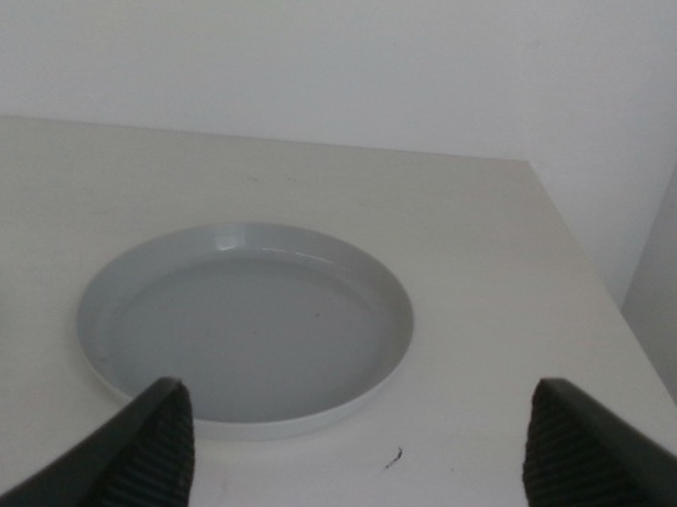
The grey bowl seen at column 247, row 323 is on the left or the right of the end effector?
left
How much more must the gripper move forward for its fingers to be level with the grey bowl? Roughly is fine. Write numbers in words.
twenty-five centimetres
